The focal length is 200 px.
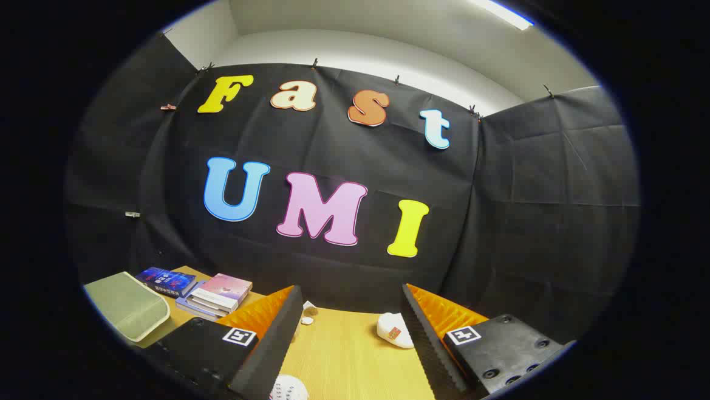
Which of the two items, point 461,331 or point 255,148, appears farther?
point 255,148

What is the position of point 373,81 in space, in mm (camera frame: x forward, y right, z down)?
(1035, 112, -854)

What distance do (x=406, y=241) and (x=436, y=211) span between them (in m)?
0.255

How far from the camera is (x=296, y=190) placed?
0.890m

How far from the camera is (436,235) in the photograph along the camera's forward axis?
3.358 feet

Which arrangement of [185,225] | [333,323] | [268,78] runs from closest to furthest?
[333,323] < [185,225] < [268,78]

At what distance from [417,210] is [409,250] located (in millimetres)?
249

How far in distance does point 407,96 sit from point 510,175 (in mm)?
826

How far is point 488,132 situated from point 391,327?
55.12 inches

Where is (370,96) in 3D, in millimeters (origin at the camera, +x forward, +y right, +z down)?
(1014, 90, -693)

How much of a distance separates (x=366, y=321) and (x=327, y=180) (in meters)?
0.731

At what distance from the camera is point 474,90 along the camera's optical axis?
1.238 m

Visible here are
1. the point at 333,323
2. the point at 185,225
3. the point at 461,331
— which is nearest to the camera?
the point at 461,331

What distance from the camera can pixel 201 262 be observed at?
79.6 centimetres

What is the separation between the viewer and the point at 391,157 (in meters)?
0.999

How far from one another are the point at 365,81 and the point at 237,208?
3.594 feet

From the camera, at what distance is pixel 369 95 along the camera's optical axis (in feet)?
3.324

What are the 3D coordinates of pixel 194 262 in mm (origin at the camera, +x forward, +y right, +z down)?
(793, -908, 388)

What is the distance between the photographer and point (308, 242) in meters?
0.888

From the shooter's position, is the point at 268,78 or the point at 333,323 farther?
the point at 268,78

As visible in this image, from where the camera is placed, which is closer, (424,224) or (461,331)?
(461,331)

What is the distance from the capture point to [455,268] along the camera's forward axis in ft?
3.403

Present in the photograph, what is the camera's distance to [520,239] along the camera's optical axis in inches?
29.31
